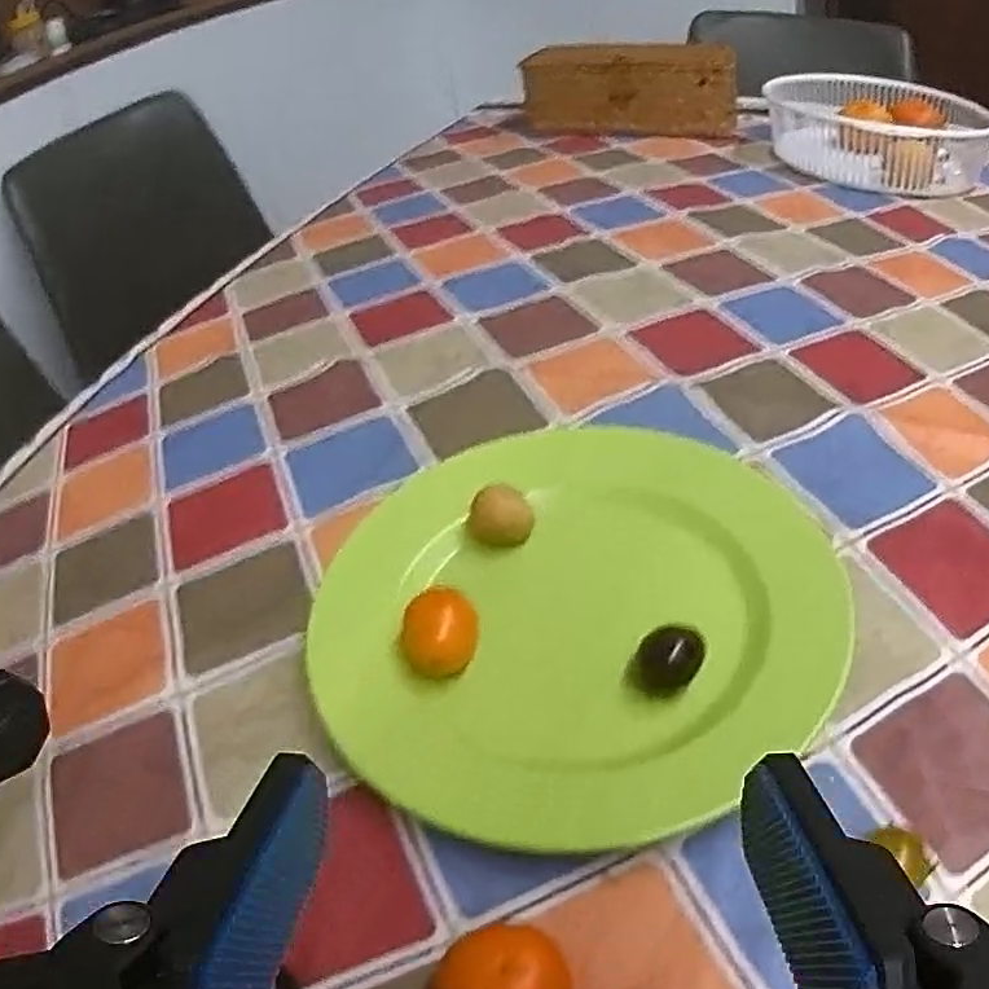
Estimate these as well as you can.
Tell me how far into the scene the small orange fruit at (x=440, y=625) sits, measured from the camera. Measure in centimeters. 30.5
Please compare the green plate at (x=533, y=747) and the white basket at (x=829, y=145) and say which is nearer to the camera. green plate
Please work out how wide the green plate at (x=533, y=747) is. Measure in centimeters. 21.9
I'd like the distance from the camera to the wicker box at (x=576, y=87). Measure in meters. 0.838
